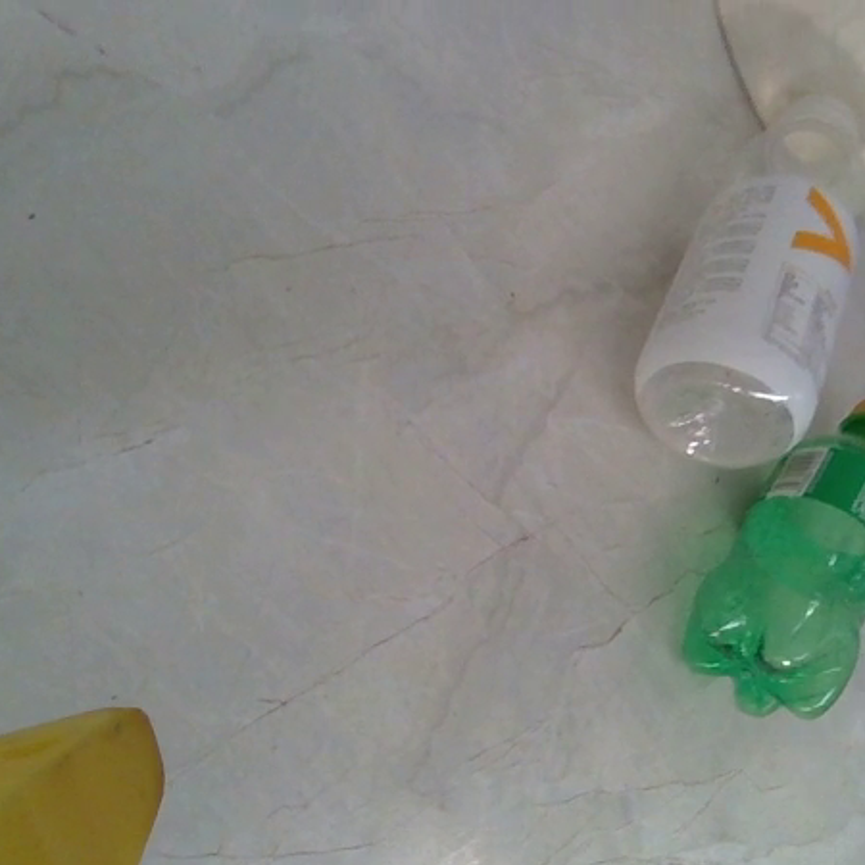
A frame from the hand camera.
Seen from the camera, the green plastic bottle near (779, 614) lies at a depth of 263 mm.
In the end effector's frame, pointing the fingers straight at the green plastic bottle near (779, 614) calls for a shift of 86 mm to the right and 91 mm down.
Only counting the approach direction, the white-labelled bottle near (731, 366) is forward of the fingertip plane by 171 mm.
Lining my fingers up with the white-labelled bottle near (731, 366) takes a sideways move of 66 mm to the right.
